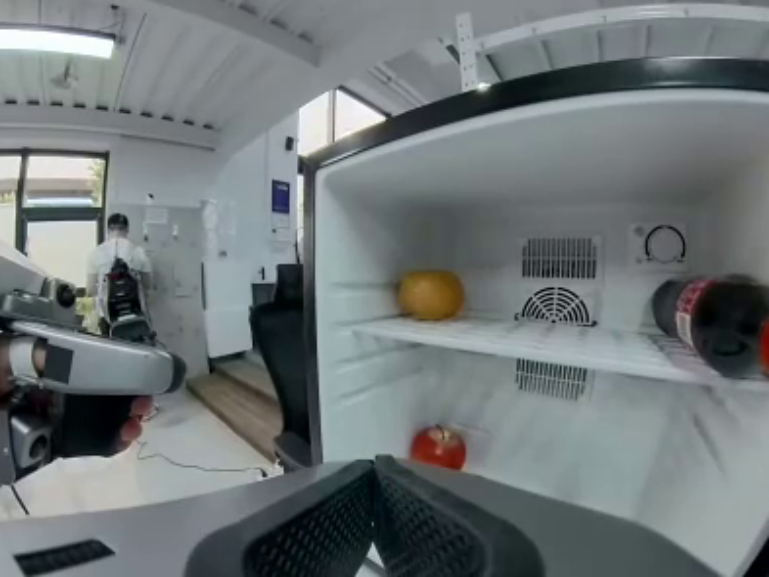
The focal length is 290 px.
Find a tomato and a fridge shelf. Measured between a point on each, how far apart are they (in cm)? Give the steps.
Tomato: pixel (435, 444), depth ≈ 39.2 cm
Fridge shelf: pixel (529, 343), depth ≈ 21.7 cm
Offset across the image ≈ 16.8 cm
Depth offset = 39.2 - 21.7 = 17.5 cm
Total distance = sqrt(offset across the image^2 + depth offset^2) = sqrt(16.8^2 + 17.5^2) = 24.3 cm
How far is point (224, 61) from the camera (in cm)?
179.8
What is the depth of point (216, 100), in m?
2.341
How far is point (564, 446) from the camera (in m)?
0.324
